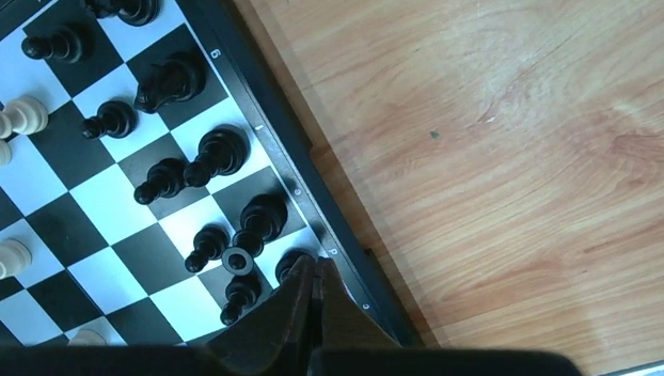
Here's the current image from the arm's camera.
**Question:** So which is further, the spot at pixel x=628, y=342 or the spot at pixel x=461, y=100?
**Answer:** the spot at pixel x=628, y=342

**Question:** So which is further, the spot at pixel x=490, y=50 or the spot at pixel x=412, y=308?
**Answer:** the spot at pixel x=412, y=308

**Question:** what depth is the spot at pixel x=32, y=192 at
**Answer:** 217 millimeters

